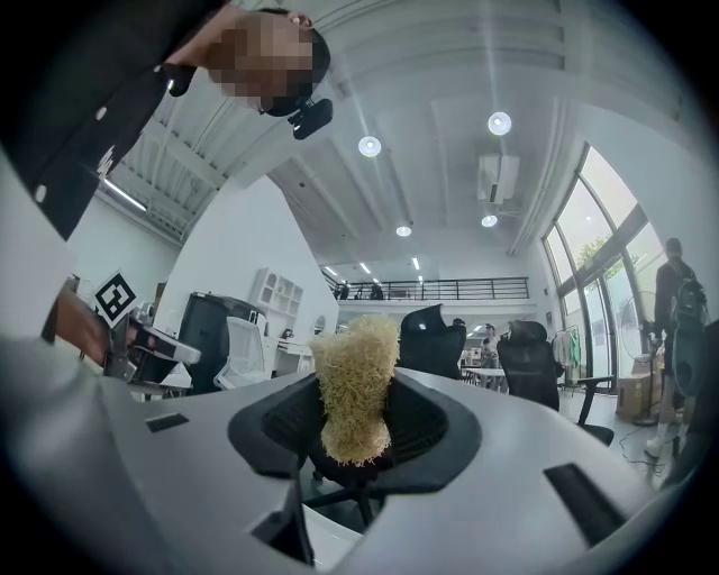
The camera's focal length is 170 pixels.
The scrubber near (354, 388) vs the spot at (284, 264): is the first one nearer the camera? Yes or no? Yes
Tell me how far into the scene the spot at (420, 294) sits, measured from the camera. 545.3 centimetres
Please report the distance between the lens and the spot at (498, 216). 382.7 centimetres
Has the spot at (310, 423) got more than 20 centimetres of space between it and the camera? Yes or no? No
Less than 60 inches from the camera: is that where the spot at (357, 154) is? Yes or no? No
